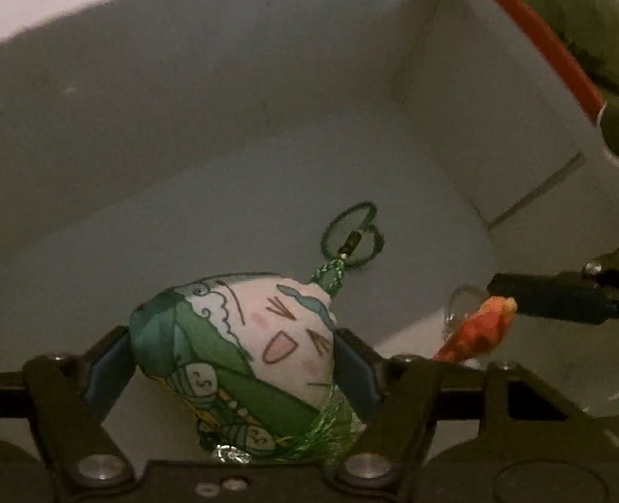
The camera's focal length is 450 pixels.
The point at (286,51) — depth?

179mm

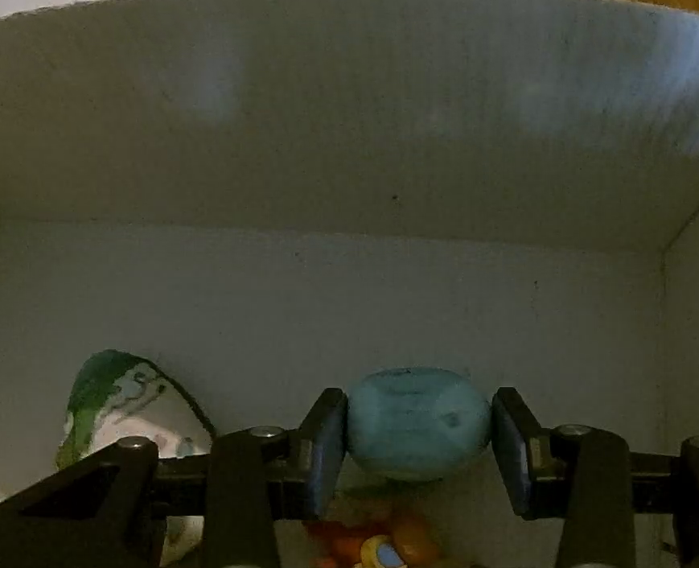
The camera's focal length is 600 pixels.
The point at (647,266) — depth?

182mm

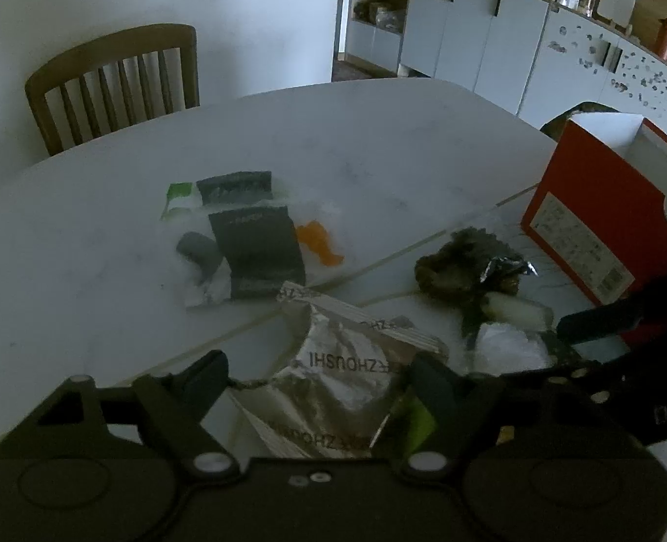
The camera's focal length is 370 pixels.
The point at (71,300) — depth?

197mm

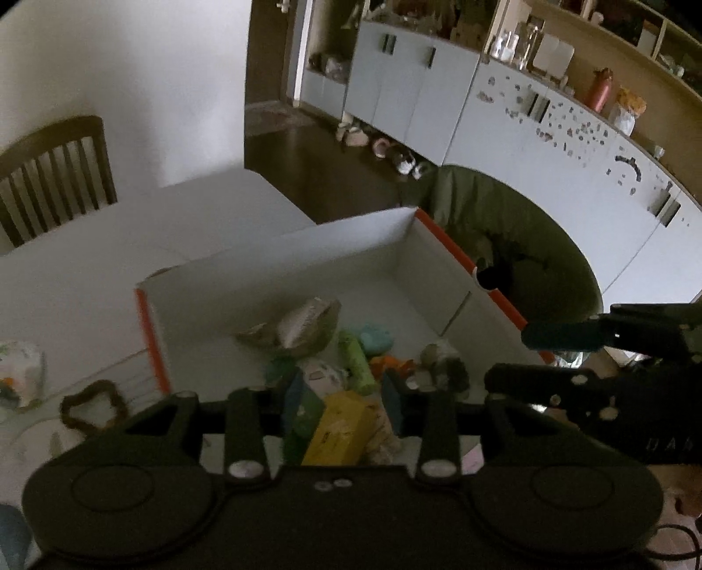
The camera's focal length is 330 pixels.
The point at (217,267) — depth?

243mm

